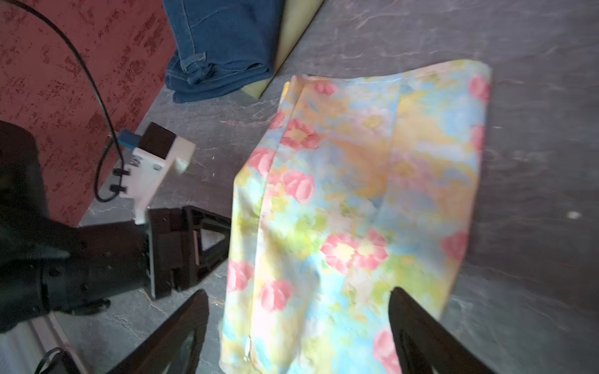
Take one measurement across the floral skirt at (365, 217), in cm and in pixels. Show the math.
Physical span ≈ 21.9 cm
Opposite edges: (233, 206), (468, 227)
Apparent span = √((468 − 233)² + (227 − 206)²) = 236 px
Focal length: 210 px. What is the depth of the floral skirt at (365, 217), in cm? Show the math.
Depth = focal length × physical span / apparent span = 210 × 21.9 / 236 = 19.5 cm
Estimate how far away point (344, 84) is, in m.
0.286
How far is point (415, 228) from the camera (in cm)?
19.1
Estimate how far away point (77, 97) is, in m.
0.408
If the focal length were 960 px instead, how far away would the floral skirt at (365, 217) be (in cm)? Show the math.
Depth = focal length × physical span / apparent span = 960 × 21.9 / 236 = 89.1 cm
